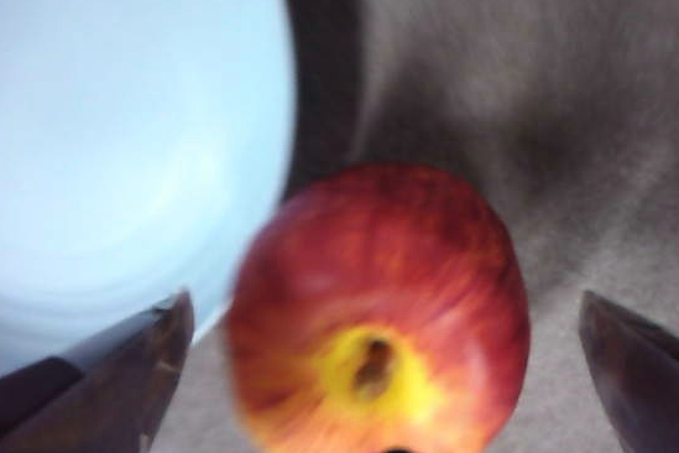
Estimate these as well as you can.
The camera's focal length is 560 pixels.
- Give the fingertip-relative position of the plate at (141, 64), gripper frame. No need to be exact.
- 8 cm left, 5 cm up and 7 cm forward to get there.
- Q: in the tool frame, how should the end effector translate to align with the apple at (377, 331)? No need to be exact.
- Go 0 cm left and 1 cm up.
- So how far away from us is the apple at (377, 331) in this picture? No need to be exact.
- Approximately 11 cm.
